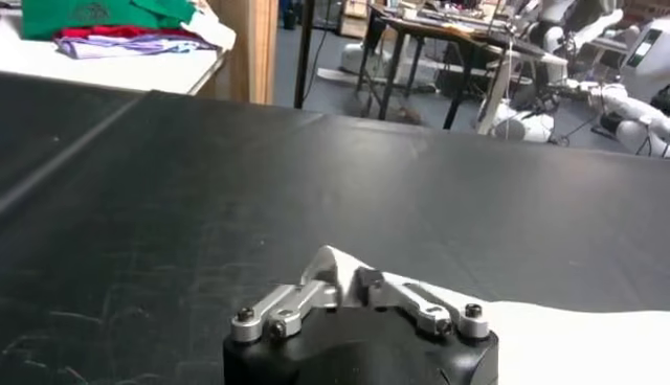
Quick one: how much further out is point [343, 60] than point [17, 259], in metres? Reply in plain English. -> Relative to point [17, 259], point [343, 60] is further back by 3.58 m.
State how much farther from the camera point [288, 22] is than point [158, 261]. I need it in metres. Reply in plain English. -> With point [158, 261] set to zero depth, point [288, 22] sits at 5.06 m.
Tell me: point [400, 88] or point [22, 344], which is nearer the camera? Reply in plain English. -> Measured from the camera, the closer of point [400, 88] and point [22, 344] is point [22, 344].
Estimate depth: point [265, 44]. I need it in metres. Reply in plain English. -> The camera is separated from point [265, 44] by 1.63 m.
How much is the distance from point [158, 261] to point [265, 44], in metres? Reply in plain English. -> Point [265, 44] lies at a distance from point [158, 261] of about 1.60 m.
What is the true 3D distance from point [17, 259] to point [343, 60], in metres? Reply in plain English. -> The Euclidean distance from point [17, 259] to point [343, 60] measures 3.90 m.
